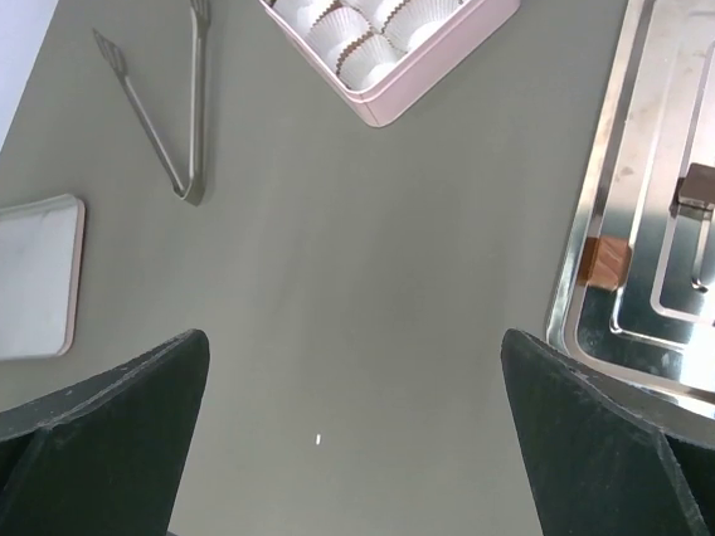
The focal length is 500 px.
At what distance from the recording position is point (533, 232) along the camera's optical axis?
387 mm

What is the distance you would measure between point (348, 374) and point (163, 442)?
304 mm

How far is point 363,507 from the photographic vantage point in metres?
0.38

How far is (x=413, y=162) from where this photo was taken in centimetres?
43.7

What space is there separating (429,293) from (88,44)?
0.56 m

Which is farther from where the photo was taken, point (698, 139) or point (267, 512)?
point (267, 512)

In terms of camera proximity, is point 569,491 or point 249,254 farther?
point 249,254

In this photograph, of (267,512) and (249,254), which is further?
(249,254)

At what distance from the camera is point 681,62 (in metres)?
0.38

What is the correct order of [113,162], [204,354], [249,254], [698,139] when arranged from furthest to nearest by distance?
[113,162]
[249,254]
[698,139]
[204,354]

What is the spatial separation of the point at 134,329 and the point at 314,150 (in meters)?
0.26

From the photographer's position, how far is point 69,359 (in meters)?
0.52

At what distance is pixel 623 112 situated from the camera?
0.38 m

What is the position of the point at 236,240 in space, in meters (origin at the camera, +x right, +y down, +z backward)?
(-0.118, -0.026, -0.483)

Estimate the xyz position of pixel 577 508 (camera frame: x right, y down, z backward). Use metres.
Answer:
(0.044, 0.049, -0.098)

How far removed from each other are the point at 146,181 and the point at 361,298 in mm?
290

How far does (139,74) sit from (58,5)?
22.7 cm

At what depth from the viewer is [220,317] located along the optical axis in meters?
0.47

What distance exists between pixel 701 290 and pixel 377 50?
324 mm

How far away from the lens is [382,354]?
16.00 inches

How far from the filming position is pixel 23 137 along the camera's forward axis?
0.64 m

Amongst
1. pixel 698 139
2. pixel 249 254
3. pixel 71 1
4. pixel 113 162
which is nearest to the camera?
pixel 698 139

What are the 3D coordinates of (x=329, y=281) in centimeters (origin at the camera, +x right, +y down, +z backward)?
(-2.5, 1.2, -43.8)
